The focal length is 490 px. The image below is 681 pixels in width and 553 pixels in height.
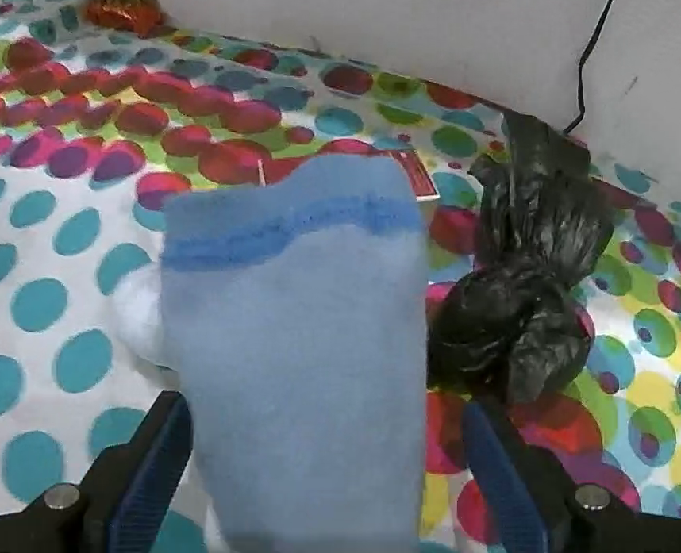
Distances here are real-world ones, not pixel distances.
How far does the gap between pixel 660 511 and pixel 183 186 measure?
0.225 metres

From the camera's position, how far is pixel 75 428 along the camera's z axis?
12.7 cm

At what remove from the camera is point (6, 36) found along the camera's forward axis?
0.238 m

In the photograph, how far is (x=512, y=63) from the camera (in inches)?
9.18

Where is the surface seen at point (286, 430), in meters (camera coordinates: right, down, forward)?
(-0.011, 0.031, 0.094)

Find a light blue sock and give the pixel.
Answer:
[303,353]

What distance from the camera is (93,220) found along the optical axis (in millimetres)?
175

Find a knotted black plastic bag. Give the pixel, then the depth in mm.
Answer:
[525, 306], 135 mm

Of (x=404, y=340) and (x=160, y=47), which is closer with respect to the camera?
(x=404, y=340)

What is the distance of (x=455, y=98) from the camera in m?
0.253

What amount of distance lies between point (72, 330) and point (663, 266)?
0.257 meters

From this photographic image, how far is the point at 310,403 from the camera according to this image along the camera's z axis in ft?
0.306

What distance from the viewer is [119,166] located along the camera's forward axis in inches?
7.68

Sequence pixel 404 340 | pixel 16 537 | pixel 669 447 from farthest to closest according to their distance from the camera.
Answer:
pixel 669 447 > pixel 404 340 > pixel 16 537

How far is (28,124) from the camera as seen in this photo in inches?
8.23

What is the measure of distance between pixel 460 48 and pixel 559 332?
17.8 cm

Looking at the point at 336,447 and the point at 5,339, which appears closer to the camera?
the point at 336,447

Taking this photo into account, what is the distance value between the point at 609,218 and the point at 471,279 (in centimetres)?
6.8

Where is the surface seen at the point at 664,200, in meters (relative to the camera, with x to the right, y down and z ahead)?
(0.188, -0.042, 0.231)

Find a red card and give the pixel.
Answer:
(418, 175)
